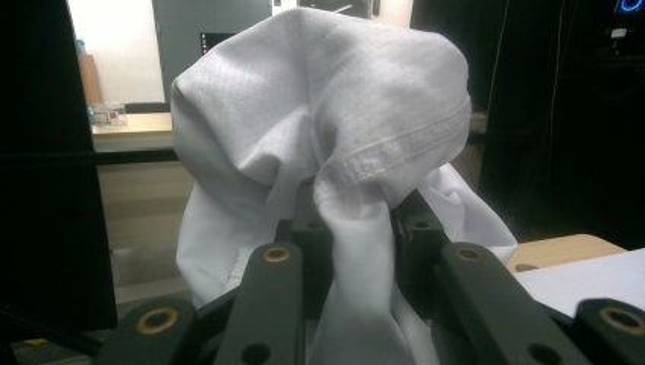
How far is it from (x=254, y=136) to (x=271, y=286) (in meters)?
0.053

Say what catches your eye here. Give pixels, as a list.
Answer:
- white cloth (335, 152)

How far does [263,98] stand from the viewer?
101 mm

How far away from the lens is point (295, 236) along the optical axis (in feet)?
0.264

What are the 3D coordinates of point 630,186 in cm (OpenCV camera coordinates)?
(121.9, 1.4, 129.8)

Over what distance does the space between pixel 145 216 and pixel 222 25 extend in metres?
3.169

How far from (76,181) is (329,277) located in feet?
3.672

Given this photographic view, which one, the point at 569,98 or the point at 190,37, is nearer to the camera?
the point at 569,98

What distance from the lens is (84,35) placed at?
3.384 meters

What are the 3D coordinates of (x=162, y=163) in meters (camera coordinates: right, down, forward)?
(-0.641, -0.077, 1.312)

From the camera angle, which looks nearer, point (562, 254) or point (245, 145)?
point (245, 145)

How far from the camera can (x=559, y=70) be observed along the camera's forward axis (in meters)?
1.330

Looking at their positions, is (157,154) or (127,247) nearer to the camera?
(157,154)

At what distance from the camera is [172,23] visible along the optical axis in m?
3.614

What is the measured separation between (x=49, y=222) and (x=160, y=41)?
10.846 feet

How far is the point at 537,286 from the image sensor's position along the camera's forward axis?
0.504 metres

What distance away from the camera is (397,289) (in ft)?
0.280

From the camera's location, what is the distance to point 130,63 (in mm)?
3607
